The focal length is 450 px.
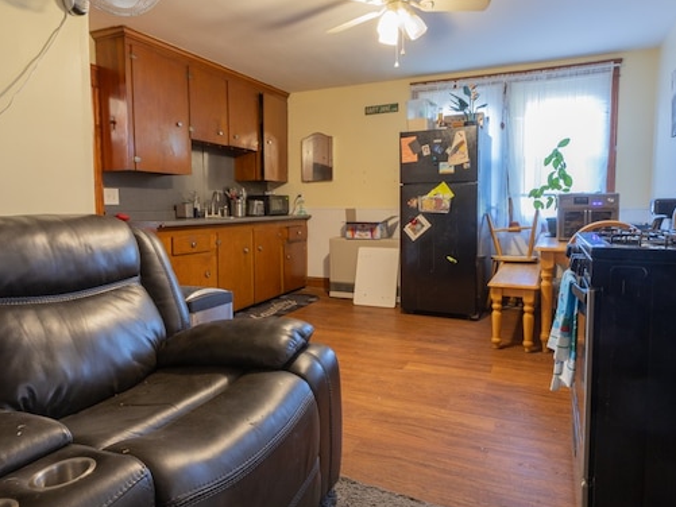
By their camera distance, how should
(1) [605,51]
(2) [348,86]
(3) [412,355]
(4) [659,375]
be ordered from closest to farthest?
(4) [659,375], (3) [412,355], (1) [605,51], (2) [348,86]

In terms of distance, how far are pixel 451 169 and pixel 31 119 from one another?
2957 millimetres

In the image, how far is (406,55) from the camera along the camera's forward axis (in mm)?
3867

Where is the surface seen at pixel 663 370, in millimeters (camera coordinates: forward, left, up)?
(1174, -827, -296)

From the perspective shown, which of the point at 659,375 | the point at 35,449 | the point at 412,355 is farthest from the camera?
the point at 412,355

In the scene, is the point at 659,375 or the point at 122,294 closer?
the point at 659,375

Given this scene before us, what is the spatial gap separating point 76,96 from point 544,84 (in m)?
3.78

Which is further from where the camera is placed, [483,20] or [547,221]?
[547,221]

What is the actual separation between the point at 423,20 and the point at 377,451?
2610 mm

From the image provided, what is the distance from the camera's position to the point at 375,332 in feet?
11.4

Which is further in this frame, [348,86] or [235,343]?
[348,86]

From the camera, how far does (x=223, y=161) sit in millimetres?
4655

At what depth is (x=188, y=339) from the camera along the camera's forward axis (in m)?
1.55

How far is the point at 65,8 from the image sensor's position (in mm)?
1845

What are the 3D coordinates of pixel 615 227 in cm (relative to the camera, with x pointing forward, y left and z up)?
(205, -125, 12)

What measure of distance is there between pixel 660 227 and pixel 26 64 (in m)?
2.90

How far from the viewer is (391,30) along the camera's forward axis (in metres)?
2.78

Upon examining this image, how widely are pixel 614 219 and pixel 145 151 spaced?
3.40 m

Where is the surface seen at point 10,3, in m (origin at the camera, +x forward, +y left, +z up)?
(1.66, 1.24, 0.94)

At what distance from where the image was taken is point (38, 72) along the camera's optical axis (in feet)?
5.77

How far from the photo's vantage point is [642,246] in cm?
122

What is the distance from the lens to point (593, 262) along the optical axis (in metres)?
1.21

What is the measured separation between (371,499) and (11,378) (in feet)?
3.75
